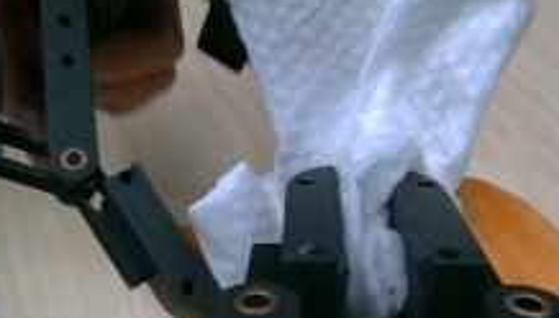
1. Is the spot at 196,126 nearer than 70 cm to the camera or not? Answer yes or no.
yes
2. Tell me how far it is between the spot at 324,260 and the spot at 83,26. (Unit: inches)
approximately 3.8 in
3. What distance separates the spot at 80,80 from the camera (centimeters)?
approximately 13.1 cm
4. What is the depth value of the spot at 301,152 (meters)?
approximately 0.106 m
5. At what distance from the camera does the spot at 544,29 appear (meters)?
approximately 0.339 m
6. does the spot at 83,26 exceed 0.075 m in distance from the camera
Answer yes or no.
yes
